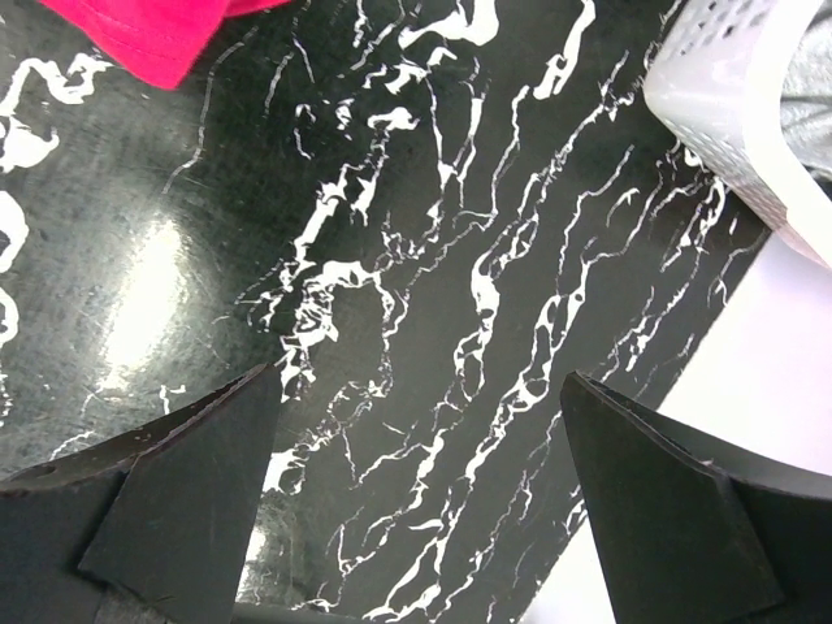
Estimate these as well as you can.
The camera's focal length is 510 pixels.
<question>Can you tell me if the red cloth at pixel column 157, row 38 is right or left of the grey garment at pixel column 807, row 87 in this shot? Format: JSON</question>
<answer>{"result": "left"}</answer>
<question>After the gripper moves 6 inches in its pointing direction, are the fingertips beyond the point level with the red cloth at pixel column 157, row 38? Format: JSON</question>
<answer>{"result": true}</answer>
